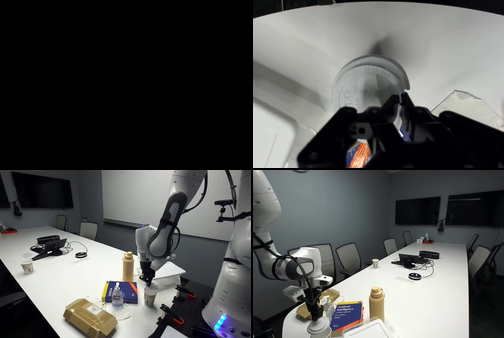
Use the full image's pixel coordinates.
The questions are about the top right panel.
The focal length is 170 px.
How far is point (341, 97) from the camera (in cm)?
20.1
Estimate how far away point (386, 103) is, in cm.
14.9
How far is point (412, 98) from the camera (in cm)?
33.7
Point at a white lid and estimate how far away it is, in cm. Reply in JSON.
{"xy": [360, 89], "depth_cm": 19.5}
